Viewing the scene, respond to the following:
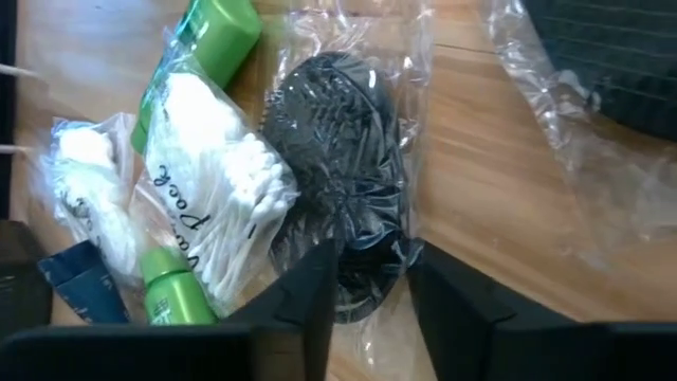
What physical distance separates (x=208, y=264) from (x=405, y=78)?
0.10m

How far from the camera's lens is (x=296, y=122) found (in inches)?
4.57

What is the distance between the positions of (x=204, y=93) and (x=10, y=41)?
504 millimetres

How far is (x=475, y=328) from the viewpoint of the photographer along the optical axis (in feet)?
0.21

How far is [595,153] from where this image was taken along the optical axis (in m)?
0.08

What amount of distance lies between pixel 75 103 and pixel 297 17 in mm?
271

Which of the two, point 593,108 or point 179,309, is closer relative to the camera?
point 593,108

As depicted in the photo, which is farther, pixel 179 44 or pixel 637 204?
pixel 179 44

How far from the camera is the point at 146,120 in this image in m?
0.17

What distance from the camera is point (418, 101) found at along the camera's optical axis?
10.3cm

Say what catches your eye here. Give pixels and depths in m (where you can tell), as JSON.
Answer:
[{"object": "black mesh tray", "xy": [619, 48]}, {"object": "clear bag", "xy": [339, 184]}, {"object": "green tube", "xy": [206, 43], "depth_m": 0.140}]

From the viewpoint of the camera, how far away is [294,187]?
0.381ft

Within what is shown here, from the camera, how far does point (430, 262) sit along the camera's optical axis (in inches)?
3.36

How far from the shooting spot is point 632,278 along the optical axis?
74mm

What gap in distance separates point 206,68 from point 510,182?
126 millimetres

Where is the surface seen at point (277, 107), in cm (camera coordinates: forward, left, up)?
(12.2, 2.4, 3.0)

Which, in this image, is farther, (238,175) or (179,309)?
(179,309)

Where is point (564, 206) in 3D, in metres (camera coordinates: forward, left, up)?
(0.082, -0.053, -0.004)
